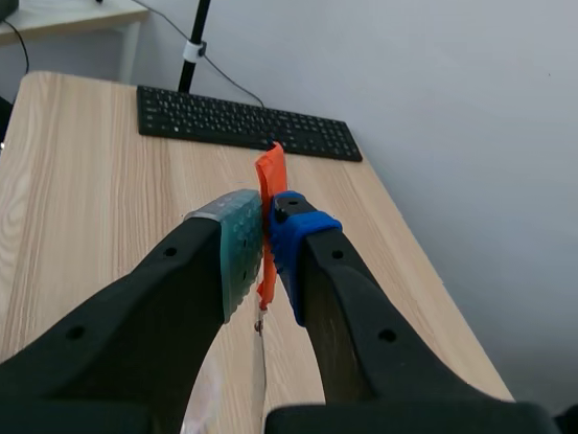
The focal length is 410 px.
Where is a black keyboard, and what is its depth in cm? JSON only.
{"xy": [172, 115], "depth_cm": 64.8}
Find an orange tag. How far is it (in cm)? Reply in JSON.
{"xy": [271, 167], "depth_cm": 12.6}
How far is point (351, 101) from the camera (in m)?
0.85
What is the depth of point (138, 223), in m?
0.49
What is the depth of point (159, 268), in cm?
8.1
